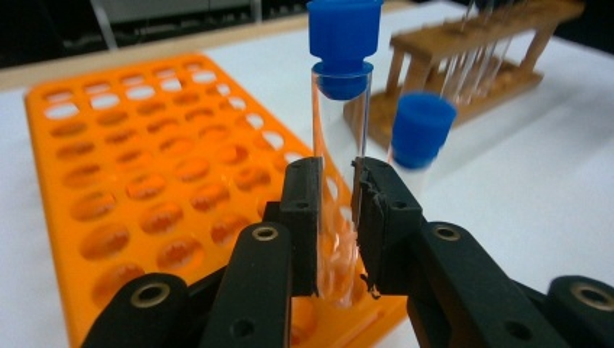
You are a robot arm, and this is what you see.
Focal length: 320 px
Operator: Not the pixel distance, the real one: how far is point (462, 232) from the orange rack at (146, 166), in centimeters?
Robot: About 14.8 cm.
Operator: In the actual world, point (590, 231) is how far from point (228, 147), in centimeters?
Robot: About 24.3 cm.
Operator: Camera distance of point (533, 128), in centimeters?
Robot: About 29.7 cm.
